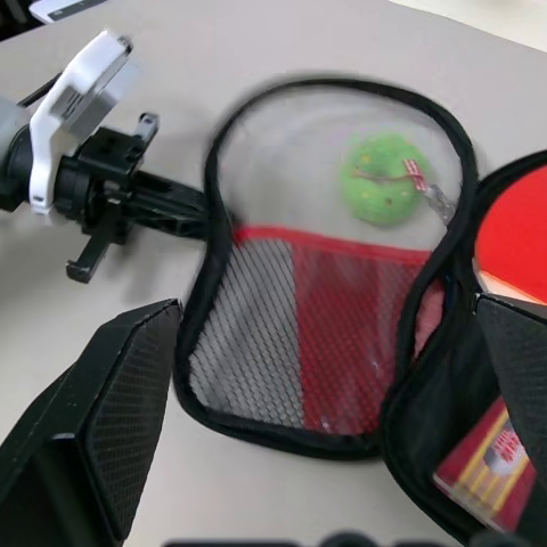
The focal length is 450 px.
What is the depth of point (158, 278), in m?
0.290
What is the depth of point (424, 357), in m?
0.235
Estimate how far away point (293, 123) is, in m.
0.367
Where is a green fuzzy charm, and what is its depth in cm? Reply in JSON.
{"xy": [381, 194], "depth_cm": 30.7}
